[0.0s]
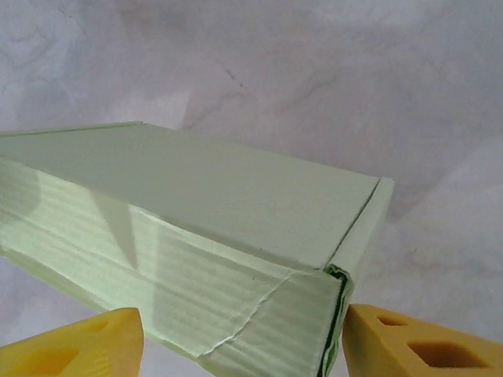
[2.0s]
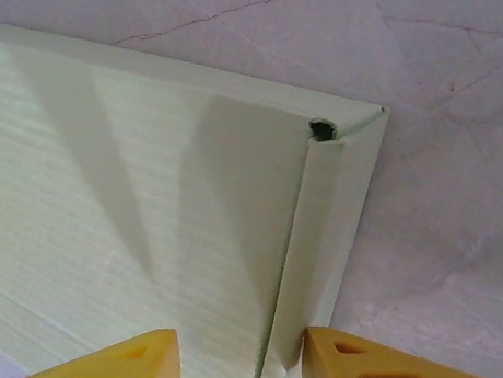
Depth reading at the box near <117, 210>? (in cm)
around 9.7 cm
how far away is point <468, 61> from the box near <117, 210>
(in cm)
around 8.3 cm
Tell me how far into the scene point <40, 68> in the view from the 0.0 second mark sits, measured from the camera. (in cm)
around 31.4 cm
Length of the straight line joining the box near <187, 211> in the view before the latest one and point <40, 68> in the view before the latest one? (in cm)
around 30.4 cm
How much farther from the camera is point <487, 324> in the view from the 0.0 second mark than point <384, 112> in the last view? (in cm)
7.1 cm
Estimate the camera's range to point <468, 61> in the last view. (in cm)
around 9.3 cm
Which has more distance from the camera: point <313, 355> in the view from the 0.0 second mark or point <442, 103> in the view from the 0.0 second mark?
point <442, 103> in the view from the 0.0 second mark
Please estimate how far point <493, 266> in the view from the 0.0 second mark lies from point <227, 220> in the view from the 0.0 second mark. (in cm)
around 14.6 cm
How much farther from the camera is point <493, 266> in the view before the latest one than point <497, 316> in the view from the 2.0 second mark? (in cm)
6.5 cm
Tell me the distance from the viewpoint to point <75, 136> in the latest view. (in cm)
around 9.7 cm
